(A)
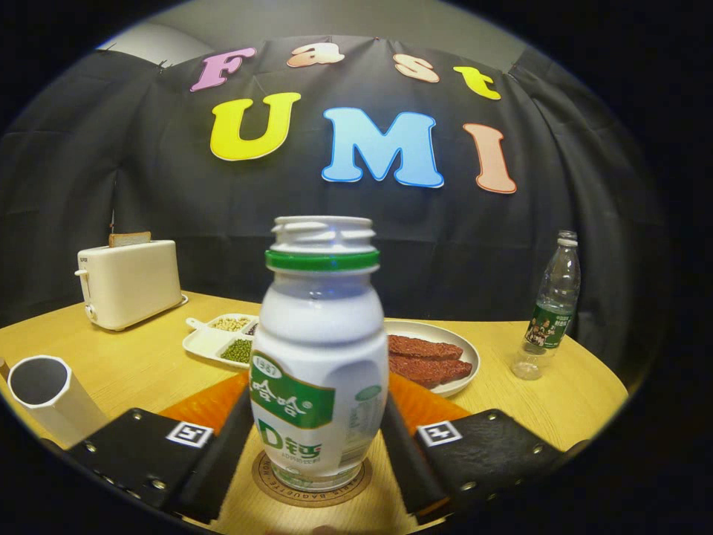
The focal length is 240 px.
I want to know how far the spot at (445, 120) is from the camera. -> 24.6 inches
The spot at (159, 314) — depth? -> 15.5 inches
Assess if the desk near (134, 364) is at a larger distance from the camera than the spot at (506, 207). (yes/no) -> No
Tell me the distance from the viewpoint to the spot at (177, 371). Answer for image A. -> 8.8 inches
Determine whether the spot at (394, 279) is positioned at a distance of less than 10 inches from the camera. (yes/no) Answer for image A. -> No
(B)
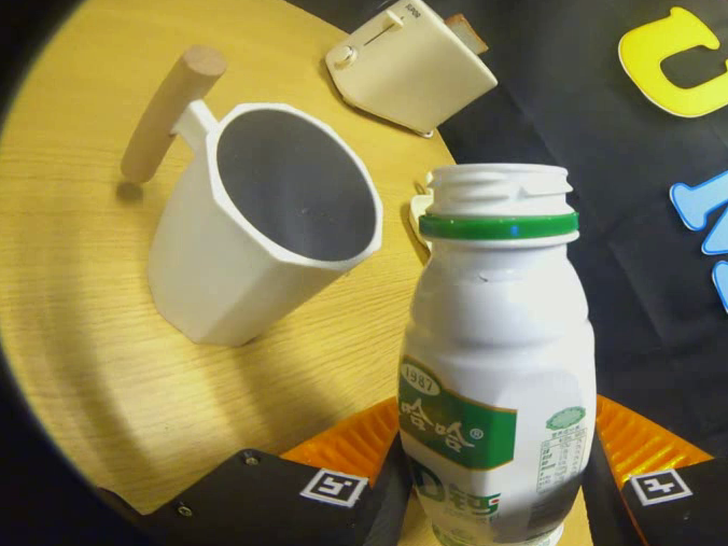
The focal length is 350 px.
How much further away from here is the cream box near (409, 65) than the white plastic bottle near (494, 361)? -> 13.7 inches
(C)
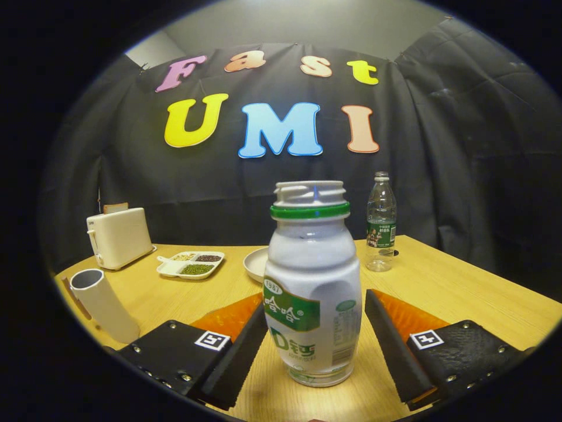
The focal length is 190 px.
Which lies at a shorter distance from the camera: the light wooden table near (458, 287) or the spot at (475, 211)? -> The light wooden table near (458, 287)
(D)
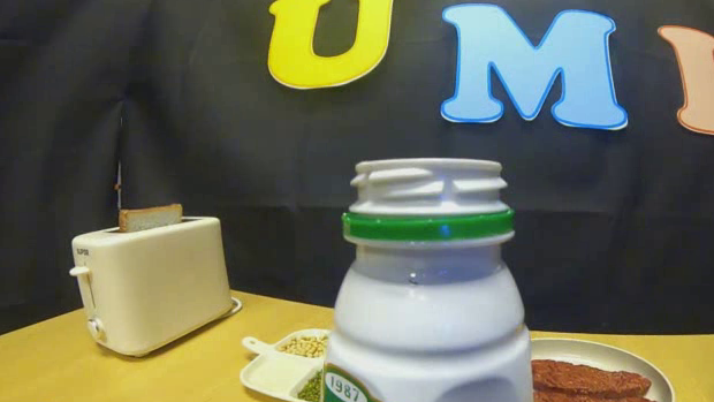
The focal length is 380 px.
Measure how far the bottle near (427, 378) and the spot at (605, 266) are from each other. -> 26.6 inches
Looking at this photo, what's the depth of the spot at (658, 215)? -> 21.0 inches
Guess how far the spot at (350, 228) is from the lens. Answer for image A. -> 3.3 inches
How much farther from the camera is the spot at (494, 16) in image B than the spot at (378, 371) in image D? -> 24.1 inches
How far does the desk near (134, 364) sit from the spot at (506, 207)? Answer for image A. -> 38.6 inches
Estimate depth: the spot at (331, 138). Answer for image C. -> 30.5 inches
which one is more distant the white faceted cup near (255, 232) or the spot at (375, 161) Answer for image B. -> The spot at (375, 161)
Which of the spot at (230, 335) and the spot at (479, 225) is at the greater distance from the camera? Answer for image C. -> The spot at (479, 225)
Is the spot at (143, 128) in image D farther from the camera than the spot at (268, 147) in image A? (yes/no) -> Yes
